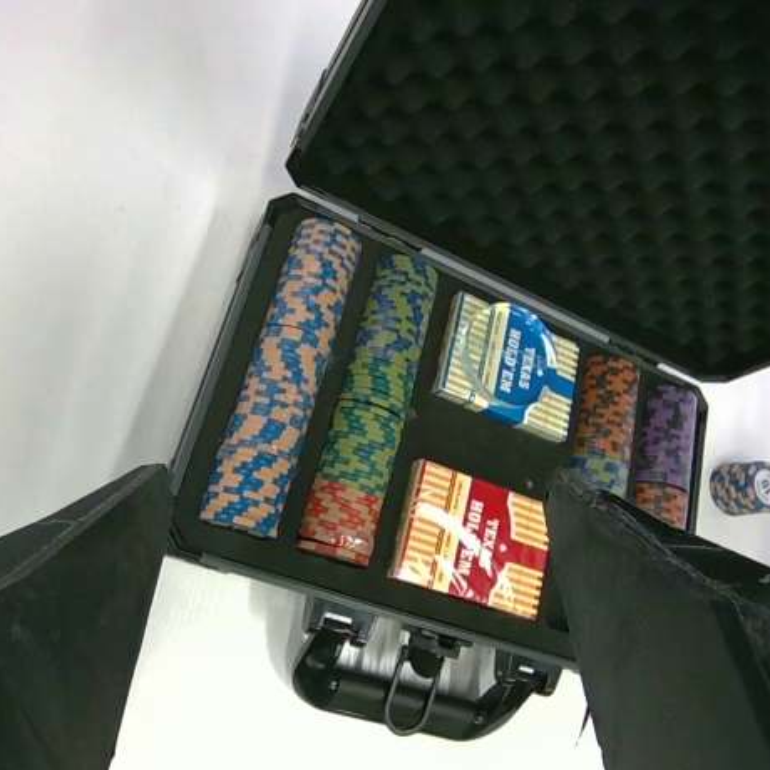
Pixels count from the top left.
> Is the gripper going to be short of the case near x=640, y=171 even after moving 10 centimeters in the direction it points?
yes
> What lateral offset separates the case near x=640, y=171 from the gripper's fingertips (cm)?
I'd say 14.7 centimeters to the right.
